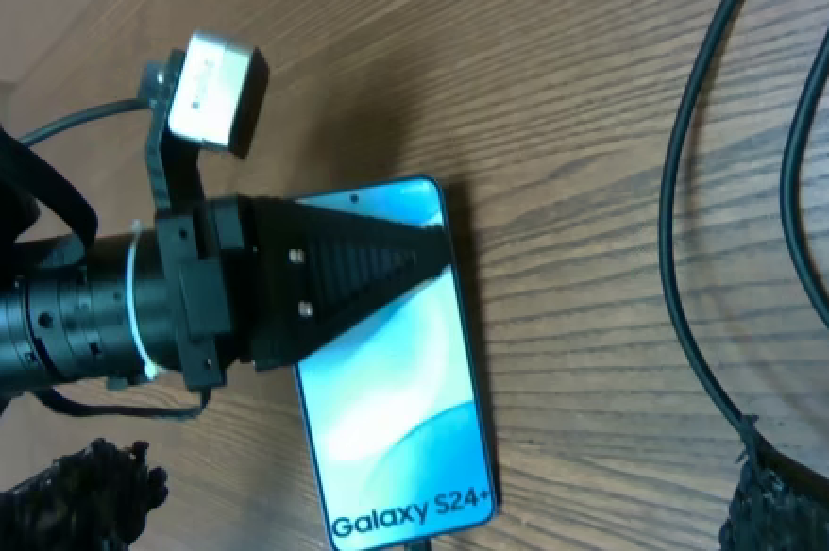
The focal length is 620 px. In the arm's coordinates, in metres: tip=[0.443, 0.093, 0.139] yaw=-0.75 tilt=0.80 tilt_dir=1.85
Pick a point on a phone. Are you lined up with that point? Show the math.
Phone: at (388, 389)
Spot straight below the gripper: (737, 343)
Error right in the image ≈ -0.136 m
Error up in the image ≈ -0.033 m
Image right, in the arm's axes = (cos(yaw), sin(yaw)) = (cos(-0.75), sin(-0.75)) = (0.732, -0.682)
Image up, in the arm's axes = (-sin(yaw), cos(yaw)) = (0.682, 0.732)
Move = error right × image right + error up × image up = -0.136 × (0.732, -0.682) + (-0.033) × (0.682, 0.732) = (-0.122, 0.069) m
Target = tip + move = (0.443, 0.093) + (-0.122, 0.069) = (0.321, 0.162) m
Length of the move = √((-0.122)² + 0.069²) = 0.140 m
Lined up (within 0.02 m)? 0.140 ≥ 0.02, so no
